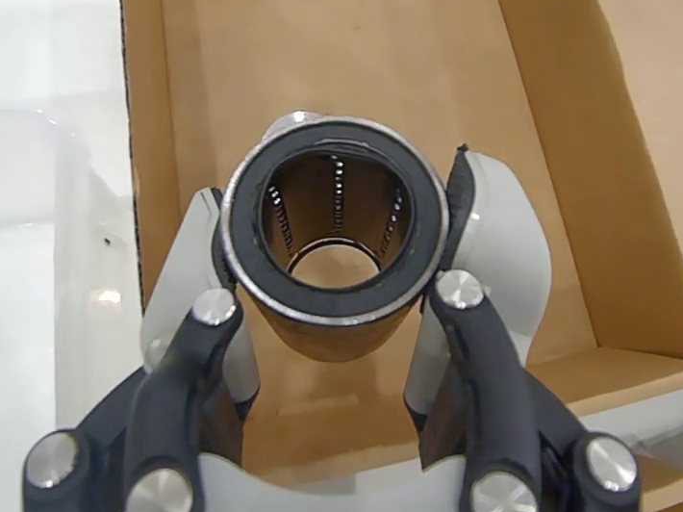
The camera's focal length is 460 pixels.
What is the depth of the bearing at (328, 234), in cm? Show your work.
True size ≈ 5.1 cm
Endpoints: (263, 313), (406, 140)
Size in pixels = √((406 - 263)² + (313 - 140)²) = 224 px
Depth = focal length · true size / size in pixels = 460 · 5.1 / 224 = 10.5 cm
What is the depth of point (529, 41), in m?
0.26
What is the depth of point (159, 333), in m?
0.09
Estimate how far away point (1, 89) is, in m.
0.24
